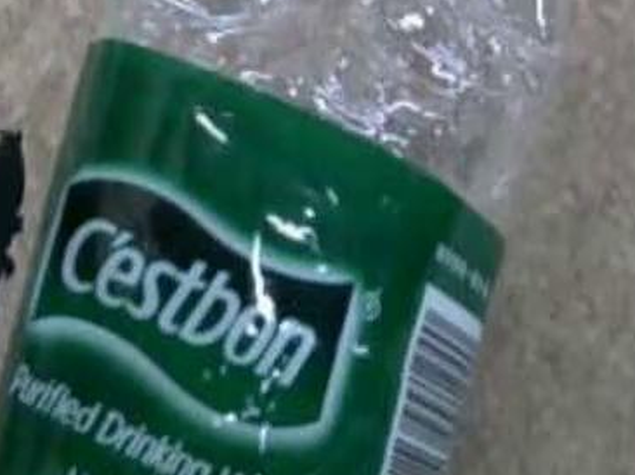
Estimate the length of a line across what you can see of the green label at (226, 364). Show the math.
Actual size ≈ 6.6 cm
Opposite edges: (24, 308), (457, 429)
Size in the image = √((457 − 24)² + (429 − 308)²) = 450 px
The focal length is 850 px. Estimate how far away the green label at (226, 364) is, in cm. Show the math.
Distance from the camera = focal length × actual size ÷ size in the image = 850 × 6.6 ÷ 450 = 12.5 cm
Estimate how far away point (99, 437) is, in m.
0.115
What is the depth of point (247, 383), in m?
0.115
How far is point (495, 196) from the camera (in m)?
0.152
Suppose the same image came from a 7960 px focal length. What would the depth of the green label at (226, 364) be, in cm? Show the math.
Distance from the camera = focal length × actual size ÷ size in the image = 7960 × 6.6 ÷ 450 = 116.7 cm
